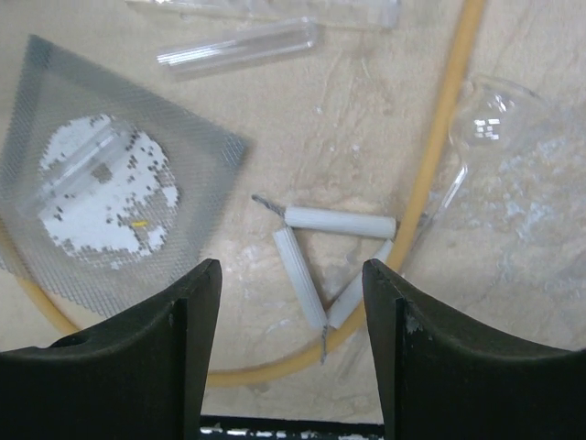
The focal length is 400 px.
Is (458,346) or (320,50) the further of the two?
(320,50)

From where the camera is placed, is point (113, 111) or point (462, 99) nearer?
point (462, 99)

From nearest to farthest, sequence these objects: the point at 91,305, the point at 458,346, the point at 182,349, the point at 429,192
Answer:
the point at 458,346 → the point at 182,349 → the point at 429,192 → the point at 91,305

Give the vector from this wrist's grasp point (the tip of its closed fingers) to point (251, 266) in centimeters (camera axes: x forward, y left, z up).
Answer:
(6.6, 2.2, -0.7)

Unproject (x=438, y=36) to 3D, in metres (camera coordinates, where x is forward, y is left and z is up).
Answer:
(0.180, -0.066, 0.084)

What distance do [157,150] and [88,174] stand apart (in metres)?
0.04

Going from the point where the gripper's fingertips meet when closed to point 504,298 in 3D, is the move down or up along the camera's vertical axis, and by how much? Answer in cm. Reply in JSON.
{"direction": "down", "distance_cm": 2.2}

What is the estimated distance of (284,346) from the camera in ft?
0.73

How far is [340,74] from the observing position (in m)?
0.19

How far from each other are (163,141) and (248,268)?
8.0cm

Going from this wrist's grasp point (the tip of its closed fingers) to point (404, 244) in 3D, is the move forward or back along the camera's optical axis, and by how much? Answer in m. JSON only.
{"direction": "forward", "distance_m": 0.039}

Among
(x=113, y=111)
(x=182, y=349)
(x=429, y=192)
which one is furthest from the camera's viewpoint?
(x=113, y=111)

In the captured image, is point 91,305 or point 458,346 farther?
point 91,305

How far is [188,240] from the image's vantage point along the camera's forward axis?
21.7cm

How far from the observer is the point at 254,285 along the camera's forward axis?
0.22 metres

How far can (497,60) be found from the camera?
17.8cm

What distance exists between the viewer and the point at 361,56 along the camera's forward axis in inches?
7.31

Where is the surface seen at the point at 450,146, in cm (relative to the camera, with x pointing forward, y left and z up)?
(18.9, -7.5, 3.5)

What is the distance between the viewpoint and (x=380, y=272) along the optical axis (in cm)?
12.7

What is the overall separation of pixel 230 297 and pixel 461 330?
0.16 metres

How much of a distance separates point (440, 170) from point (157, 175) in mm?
145

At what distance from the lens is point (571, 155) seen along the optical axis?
7.18 inches

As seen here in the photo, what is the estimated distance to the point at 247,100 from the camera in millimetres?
197

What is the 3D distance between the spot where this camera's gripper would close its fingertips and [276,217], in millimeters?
62

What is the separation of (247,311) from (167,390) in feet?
0.45

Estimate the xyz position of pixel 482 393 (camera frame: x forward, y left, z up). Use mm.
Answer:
(55, -27, -24)

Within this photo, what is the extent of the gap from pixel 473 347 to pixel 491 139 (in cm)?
14.5
